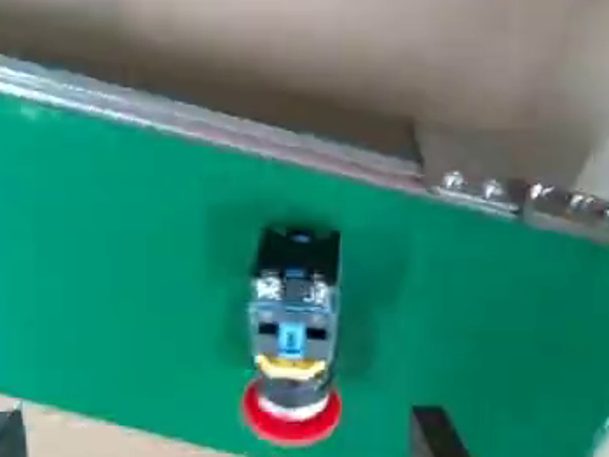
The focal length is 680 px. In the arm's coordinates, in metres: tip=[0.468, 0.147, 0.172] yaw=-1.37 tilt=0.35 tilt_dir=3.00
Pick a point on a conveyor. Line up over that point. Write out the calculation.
Conveyor: at (51, 262)
Where the gripper would land: (271, 208)
Error right in the picture ≈ -0.089 m
Error up in the picture ≈ -0.029 m
Picture right, in the arm's axes = (cos(yaw), sin(yaw)) = (cos(-1.37), sin(-1.37)) = (0.199, -0.980)
Picture up, in the arm's axes = (-sin(yaw), cos(yaw)) = (0.980, 0.199)
Move = error right × picture right + error up × picture up = -0.089 × (0.199, -0.980) + (-0.029) × (0.980, 0.199) = (-0.046, 0.081) m
New position = tip + move = (0.468, 0.147) + (-0.046, 0.081) = (0.422, 0.228) m
Length of the move = √((-0.046)² + 0.081²) = 0.093 m
Lined up before moving (within 0.02 m)? 0.093 ≥ 0.02, so no
